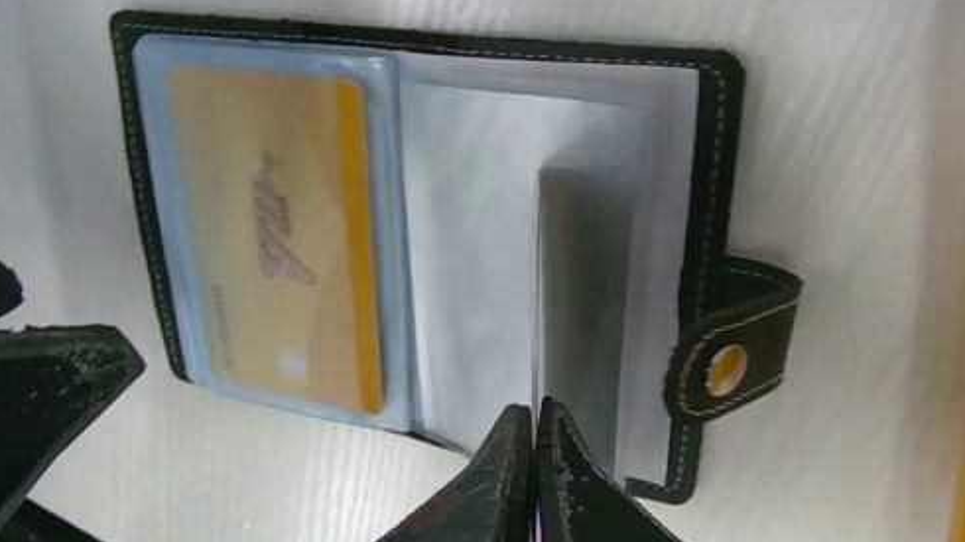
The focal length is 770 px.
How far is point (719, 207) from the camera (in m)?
0.158
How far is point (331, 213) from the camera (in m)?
0.184
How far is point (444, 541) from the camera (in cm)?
8.3
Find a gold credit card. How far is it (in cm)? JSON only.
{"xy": [274, 144], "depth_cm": 18.2}
